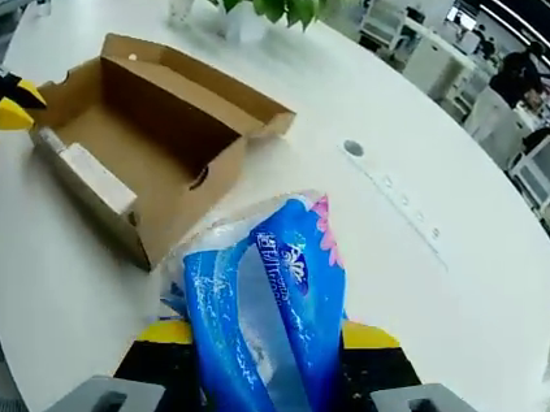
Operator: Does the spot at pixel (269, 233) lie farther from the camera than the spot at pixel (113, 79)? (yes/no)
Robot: no
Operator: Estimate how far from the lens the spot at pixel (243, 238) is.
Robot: 9.5 cm
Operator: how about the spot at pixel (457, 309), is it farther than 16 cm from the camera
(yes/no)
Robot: yes
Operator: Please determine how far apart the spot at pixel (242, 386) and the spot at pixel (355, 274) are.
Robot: 28.9 cm
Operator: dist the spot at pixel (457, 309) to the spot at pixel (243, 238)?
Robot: 41.5 cm
